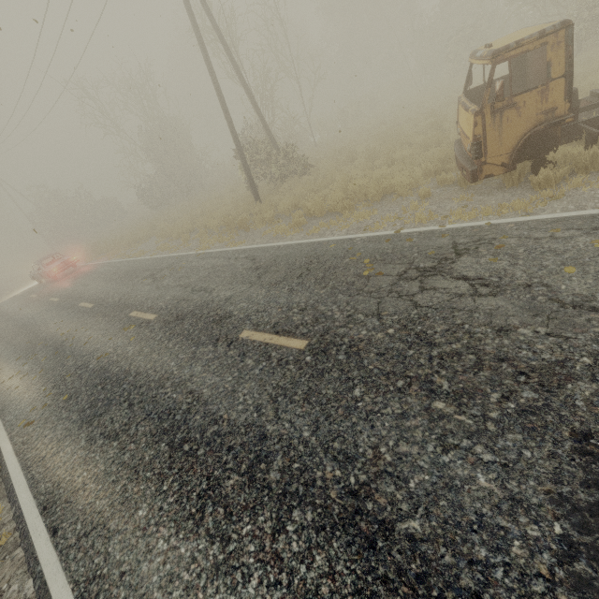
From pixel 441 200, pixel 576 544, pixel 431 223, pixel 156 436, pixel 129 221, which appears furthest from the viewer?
pixel 129 221

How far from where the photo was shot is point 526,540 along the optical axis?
6.65 ft

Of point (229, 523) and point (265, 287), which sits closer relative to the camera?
point (229, 523)

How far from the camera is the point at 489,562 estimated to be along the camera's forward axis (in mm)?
2016

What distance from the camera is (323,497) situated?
9.03 ft

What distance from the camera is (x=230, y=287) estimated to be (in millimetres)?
7379

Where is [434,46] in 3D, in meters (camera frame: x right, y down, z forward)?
(11.13, -20.83, 24.64)

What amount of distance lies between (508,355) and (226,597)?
342cm

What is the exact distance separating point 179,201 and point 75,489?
92.1 feet

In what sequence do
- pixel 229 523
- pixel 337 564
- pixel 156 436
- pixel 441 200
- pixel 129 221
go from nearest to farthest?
pixel 337 564, pixel 229 523, pixel 156 436, pixel 441 200, pixel 129 221

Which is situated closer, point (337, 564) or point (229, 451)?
point (337, 564)

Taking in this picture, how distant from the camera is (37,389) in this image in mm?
7156

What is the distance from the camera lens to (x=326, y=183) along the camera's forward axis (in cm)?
1288

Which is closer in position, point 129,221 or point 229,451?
point 229,451

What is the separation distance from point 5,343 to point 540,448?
1637 centimetres

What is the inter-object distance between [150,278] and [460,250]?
10.1 metres

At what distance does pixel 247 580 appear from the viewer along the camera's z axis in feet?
8.20

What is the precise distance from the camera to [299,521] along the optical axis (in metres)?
2.68

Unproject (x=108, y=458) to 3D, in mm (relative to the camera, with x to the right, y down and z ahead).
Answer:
(-2771, 2297, 4336)

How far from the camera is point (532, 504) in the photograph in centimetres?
216

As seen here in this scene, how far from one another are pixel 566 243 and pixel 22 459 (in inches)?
367

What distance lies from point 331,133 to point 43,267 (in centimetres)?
2352
